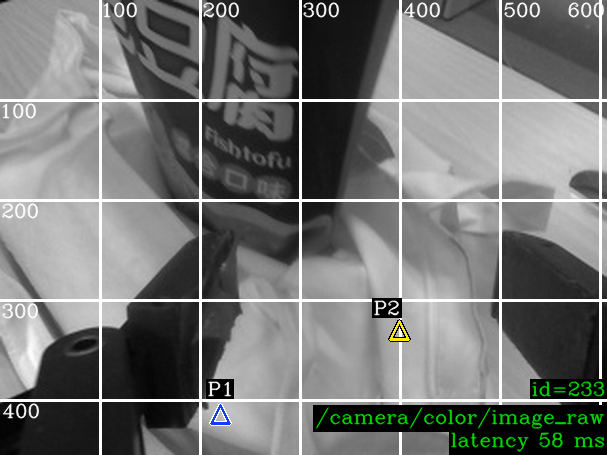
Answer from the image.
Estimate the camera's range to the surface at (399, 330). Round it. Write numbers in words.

nineteen centimetres

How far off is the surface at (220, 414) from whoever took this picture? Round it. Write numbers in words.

sixteen centimetres

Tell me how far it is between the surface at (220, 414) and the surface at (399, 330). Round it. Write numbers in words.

eight centimetres

